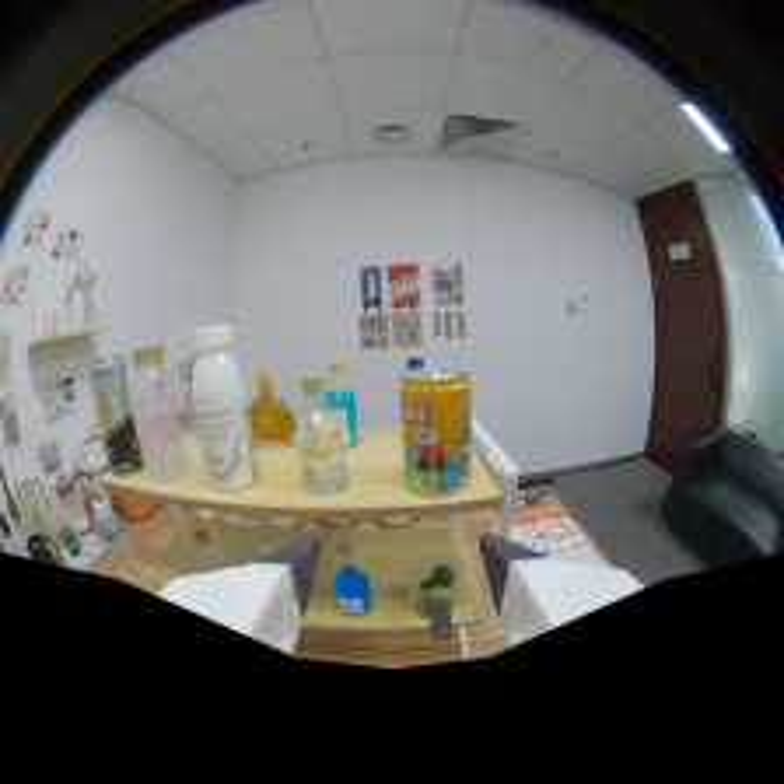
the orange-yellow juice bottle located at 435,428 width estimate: 5.0 centimetres
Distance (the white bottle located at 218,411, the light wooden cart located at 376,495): 15.0 centimetres
